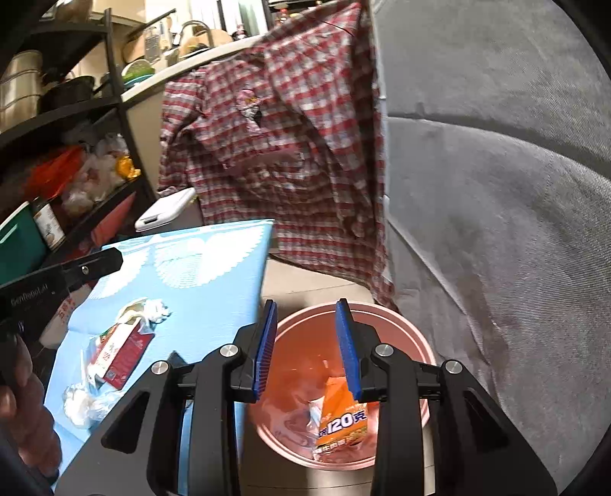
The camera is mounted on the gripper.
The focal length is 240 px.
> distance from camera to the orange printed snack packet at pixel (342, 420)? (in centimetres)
About 30.3 centimetres
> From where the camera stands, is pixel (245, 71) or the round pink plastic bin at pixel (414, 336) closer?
The round pink plastic bin at pixel (414, 336)
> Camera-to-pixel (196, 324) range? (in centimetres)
About 30.2 centimetres
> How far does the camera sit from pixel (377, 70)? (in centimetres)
About 32.4 centimetres
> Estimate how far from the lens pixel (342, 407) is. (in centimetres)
About 32.9 centimetres
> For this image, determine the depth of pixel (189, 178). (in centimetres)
About 76.3 centimetres
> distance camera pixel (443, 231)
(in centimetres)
About 23.6 centimetres
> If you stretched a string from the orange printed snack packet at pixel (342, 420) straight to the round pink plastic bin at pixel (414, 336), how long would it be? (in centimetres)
About 18.2 centimetres
